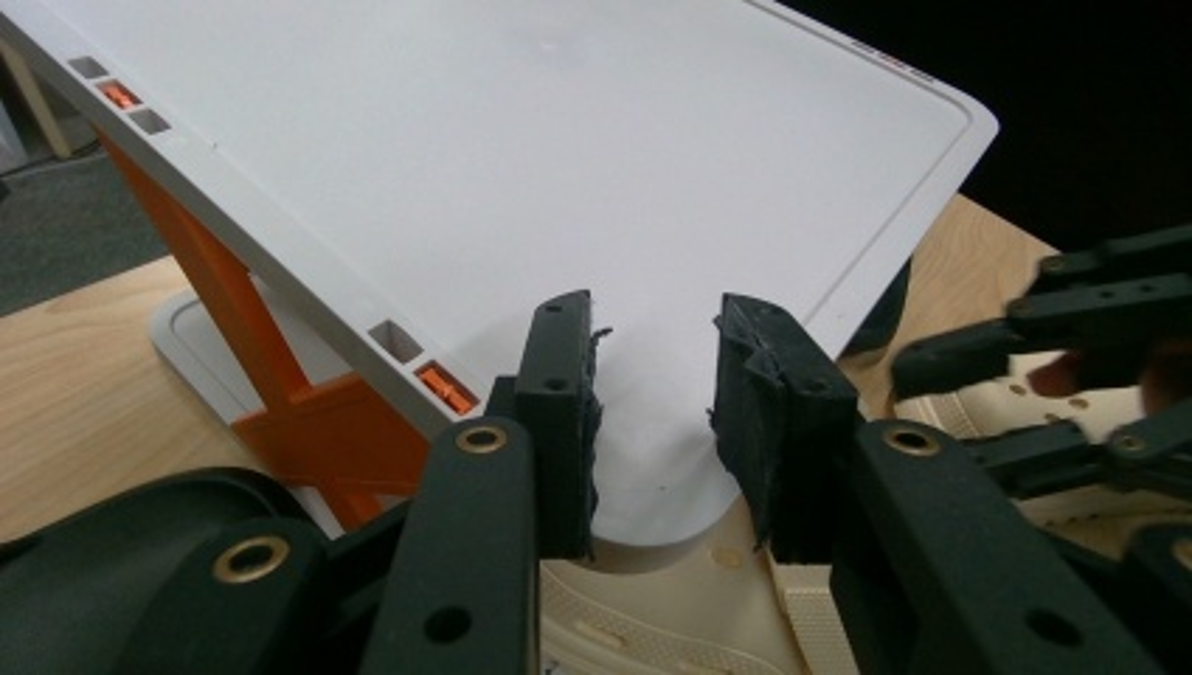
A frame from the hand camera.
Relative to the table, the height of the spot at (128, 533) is 3 centimeters.
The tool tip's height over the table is 17 centimeters.
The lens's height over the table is 26 centimeters.
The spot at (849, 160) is 17 centimeters above the table.
